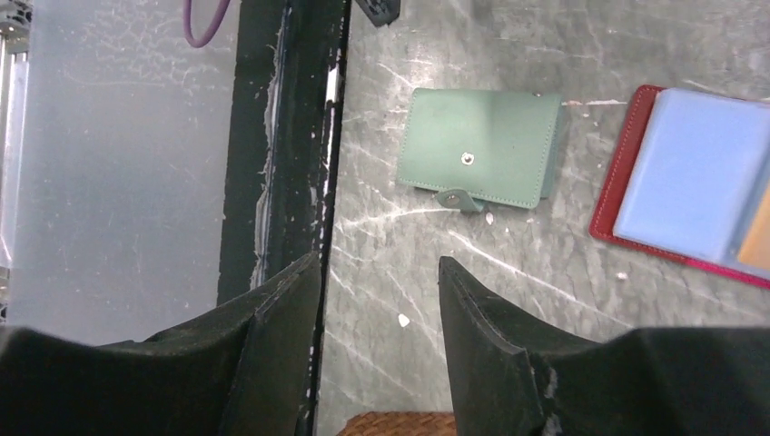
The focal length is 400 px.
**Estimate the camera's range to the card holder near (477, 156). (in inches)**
10.9 in

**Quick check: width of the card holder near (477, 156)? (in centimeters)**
11.0 cm

